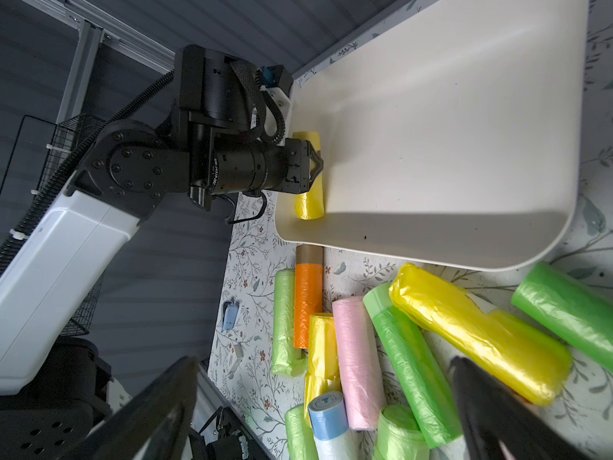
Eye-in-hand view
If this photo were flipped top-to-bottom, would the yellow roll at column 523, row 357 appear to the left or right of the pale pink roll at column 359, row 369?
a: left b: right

b: right

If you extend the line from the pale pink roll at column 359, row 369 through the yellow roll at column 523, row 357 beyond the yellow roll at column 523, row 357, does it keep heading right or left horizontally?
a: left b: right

b: right

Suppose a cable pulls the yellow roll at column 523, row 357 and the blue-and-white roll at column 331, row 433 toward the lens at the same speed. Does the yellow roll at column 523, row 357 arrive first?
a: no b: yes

b: yes

